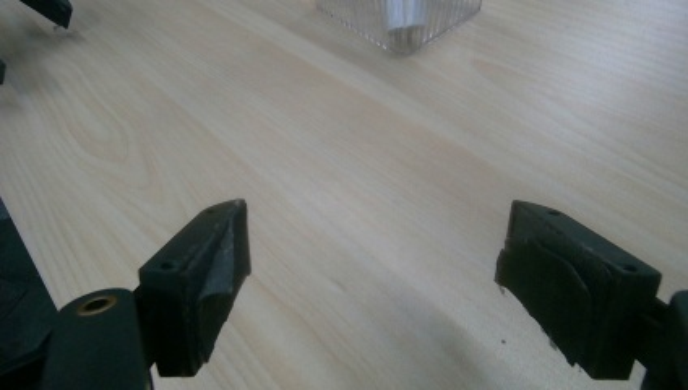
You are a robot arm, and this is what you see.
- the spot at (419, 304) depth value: 14.5 cm.
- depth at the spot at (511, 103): 19.9 cm.
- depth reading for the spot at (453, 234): 16.0 cm.
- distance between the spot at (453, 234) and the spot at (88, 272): 17.5 cm.
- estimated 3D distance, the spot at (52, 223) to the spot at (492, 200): 22.9 cm.
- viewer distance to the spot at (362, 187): 17.9 cm.
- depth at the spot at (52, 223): 18.8 cm.
